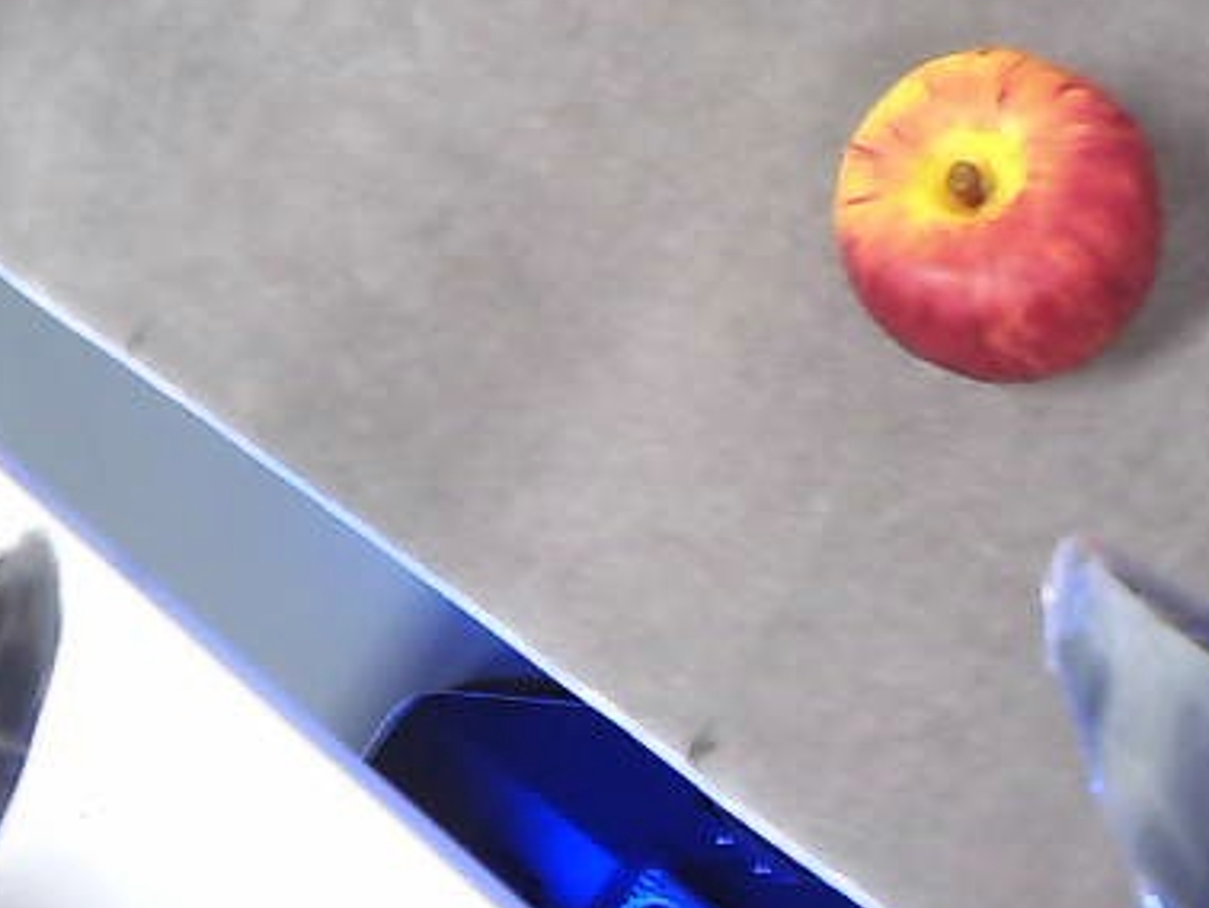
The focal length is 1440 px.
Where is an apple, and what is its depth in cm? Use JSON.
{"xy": [996, 212], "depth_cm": 30.3}
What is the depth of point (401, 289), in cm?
42.3
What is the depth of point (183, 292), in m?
0.452
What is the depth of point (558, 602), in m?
0.373
